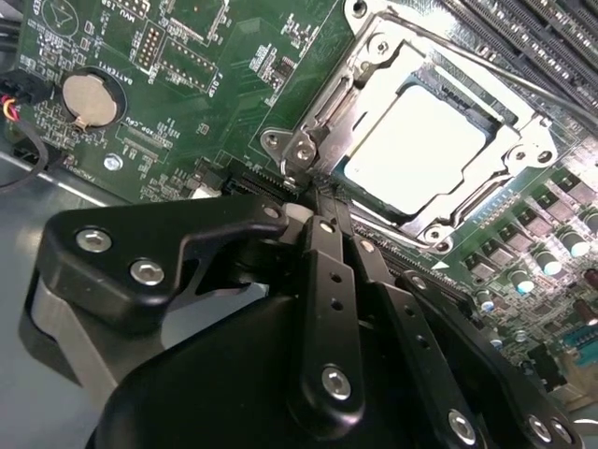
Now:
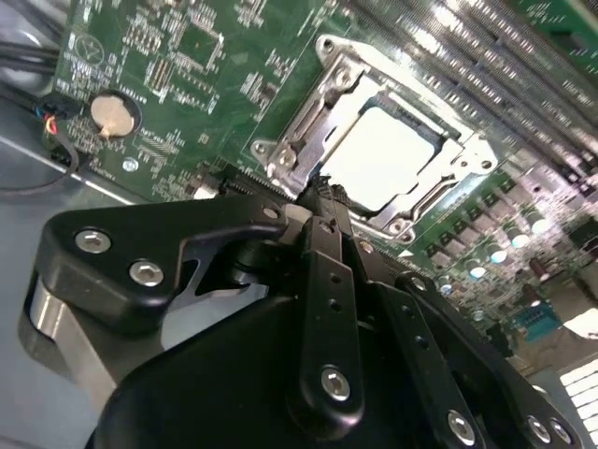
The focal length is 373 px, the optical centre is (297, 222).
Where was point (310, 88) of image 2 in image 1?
[336, 63]
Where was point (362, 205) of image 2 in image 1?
[395, 208]
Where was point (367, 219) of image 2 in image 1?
[400, 225]
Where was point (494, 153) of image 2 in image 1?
[555, 143]
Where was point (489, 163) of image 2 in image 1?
[548, 154]
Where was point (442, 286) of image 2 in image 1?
[482, 303]
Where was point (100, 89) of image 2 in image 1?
[75, 66]
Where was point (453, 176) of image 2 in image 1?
[506, 171]
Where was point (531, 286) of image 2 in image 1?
[584, 302]
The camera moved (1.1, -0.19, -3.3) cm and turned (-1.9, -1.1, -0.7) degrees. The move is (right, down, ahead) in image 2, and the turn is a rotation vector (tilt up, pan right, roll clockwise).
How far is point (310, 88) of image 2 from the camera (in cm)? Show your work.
In image 1: (336, 63)
Lens distortion: small
Without the rotation = (336, 63) rotated by (1.9, 1.1, 0.7) degrees = (346, 48)
Disparity in y = 48 − 88 = -40 px
Pixels from centre = 48 − 222 = -174 px
Depth = (focal length × move down − pixels from centre × move ahead) / disparity = (373 × (-0.19) − (-174) × (-3.3)) / (-40) = (-70.87 − 574.2) / (-40) = -645.07 / (-40) = 16.1 cm
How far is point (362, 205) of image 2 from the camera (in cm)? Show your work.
In image 1: (395, 208)
Lens distortion: small
Without the rotation = (395, 208) rotated by (1.9, 1.1, 0.7) degrees = (403, 197)
Disparity in x = 403 − 362 = 41 px
Pixels from centre = 403 − 297 = 106 px
Depth = (focal length × move right − pixels from centre × move ahead) / disparity = (373 × 1.1 − 106 × (-3.3)) / 41 = (410.3 − (-349.8)) / 41 = 760.1 / 41 = 18.5 cm
